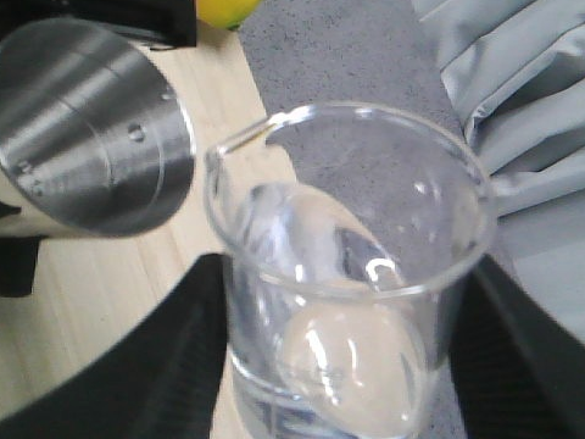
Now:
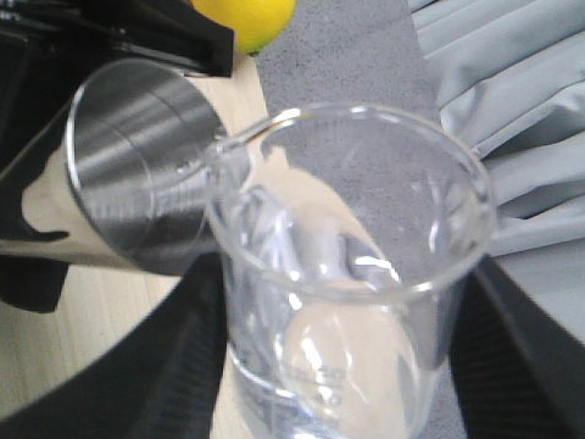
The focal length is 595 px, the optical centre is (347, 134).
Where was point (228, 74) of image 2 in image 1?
[194, 44]
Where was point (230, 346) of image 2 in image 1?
moved
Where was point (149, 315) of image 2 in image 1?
on the gripper
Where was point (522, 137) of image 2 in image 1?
[526, 89]
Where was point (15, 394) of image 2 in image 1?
[17, 385]
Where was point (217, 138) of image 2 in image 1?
[165, 98]
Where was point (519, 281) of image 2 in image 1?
[538, 234]
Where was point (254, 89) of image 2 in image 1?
[241, 67]
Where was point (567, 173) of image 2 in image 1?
[575, 121]
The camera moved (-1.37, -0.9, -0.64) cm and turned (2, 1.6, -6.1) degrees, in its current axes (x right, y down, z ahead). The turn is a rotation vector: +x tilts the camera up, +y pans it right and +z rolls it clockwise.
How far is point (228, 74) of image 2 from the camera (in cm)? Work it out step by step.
Same point in image 1: (194, 44)
Lens distortion: small
With the camera's turn undone = (194, 44) rotated by (-2, -1.6, 6.1) degrees = (186, 48)
Disparity in x = 186 − 228 = -42 px
Pixels from centre = 186 − 347 = -161 px
Depth = (focal length × move right − pixels from centre × move ahead) / disparity = (595 × (-1.37) − (-161) × (-0.64)) / (-42) = (-815.15 − 103.04) / (-42) = -918.19 / (-42) = 21.9 cm
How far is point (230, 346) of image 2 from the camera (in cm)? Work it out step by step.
Same point in image 1: it moved, so can't triangulate
Estimated depth ≈ 11.5 cm
